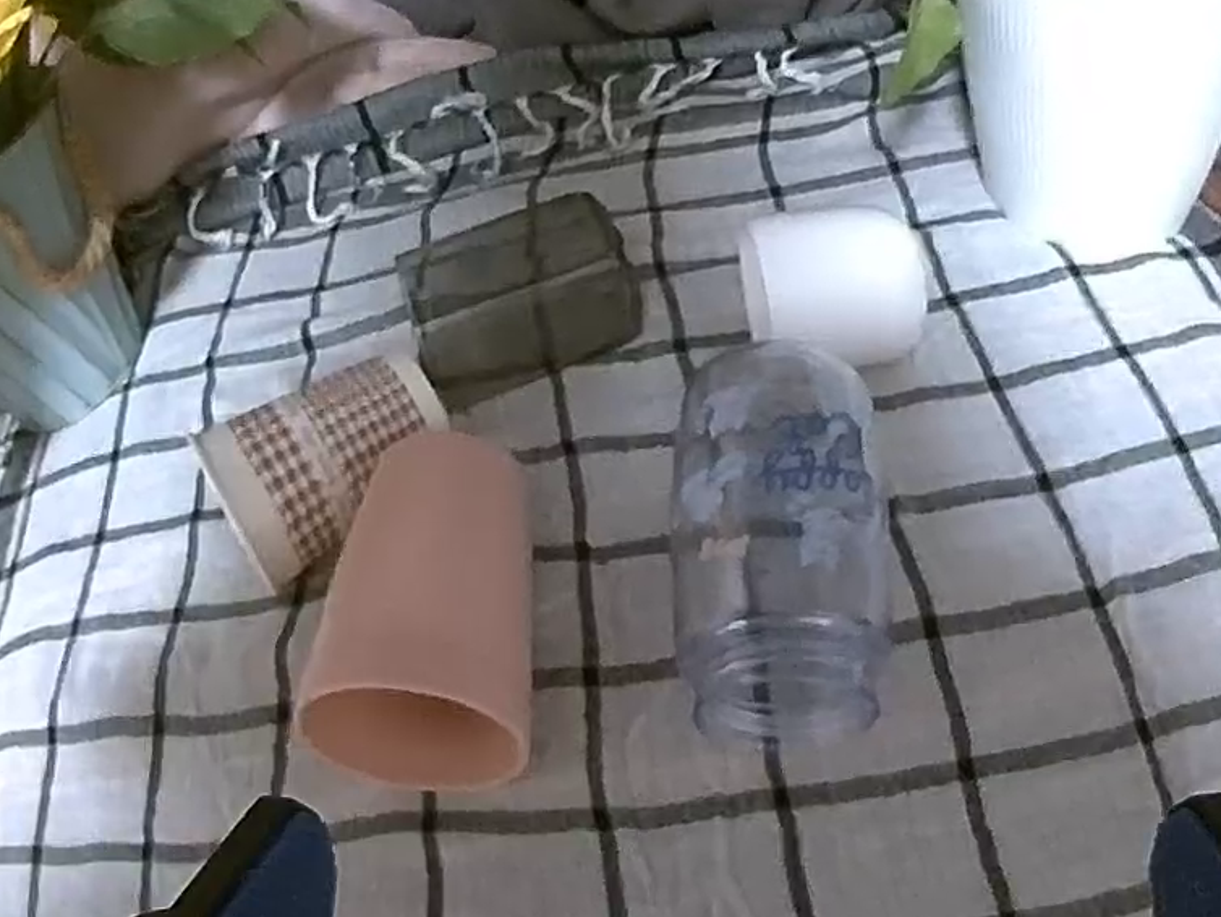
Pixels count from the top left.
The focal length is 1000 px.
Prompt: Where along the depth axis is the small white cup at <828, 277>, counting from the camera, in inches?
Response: 14.2

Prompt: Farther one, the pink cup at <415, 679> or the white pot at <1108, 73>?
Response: white pot

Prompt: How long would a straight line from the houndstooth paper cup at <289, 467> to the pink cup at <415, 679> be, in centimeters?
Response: 11.8

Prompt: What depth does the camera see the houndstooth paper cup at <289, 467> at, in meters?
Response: 0.337

